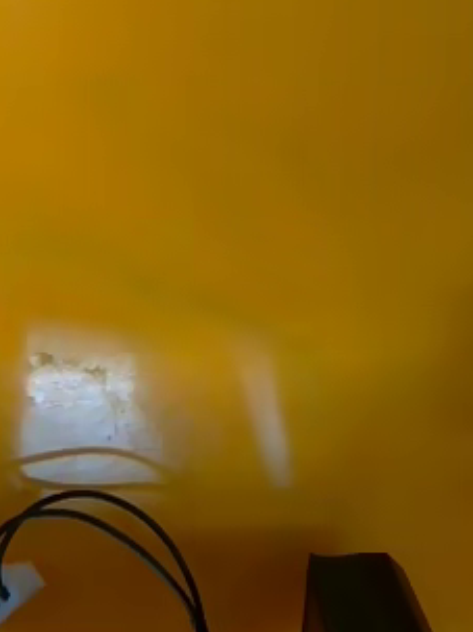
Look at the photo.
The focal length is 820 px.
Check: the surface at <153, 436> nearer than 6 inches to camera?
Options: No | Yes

Yes

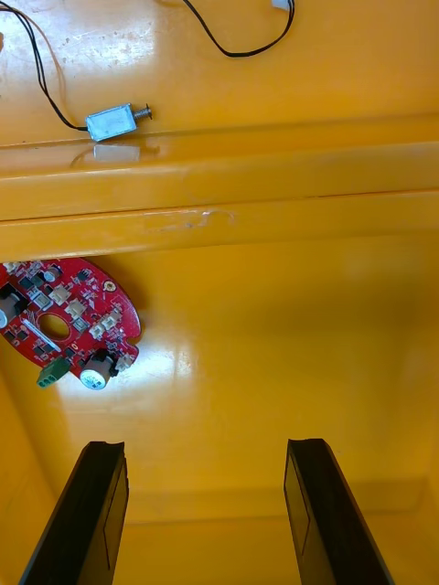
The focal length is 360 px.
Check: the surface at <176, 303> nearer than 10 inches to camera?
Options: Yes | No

Yes

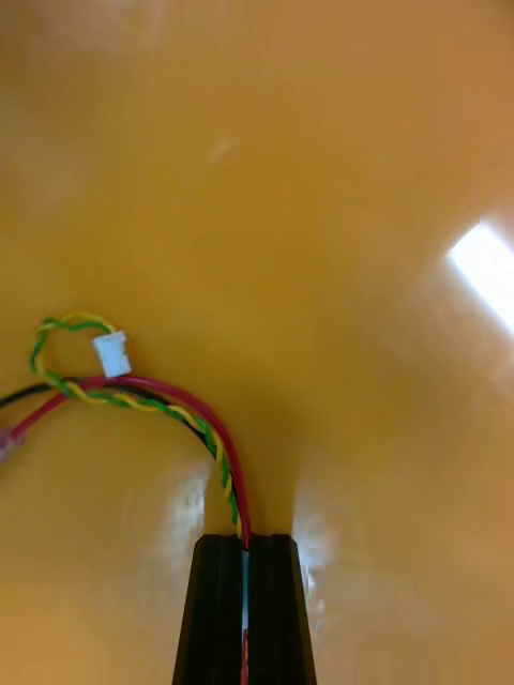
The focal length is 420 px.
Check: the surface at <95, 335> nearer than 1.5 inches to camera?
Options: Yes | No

No

